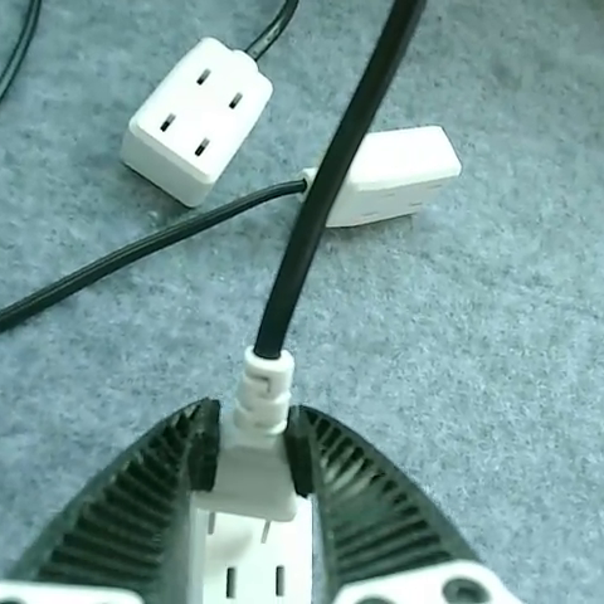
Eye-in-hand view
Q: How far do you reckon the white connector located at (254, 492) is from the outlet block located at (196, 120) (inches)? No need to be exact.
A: 4 inches
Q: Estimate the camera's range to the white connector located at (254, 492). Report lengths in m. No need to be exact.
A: 0.12 metres
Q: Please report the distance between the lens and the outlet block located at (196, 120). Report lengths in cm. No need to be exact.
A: 17 centimetres
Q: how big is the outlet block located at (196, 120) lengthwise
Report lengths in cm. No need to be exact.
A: 5 centimetres
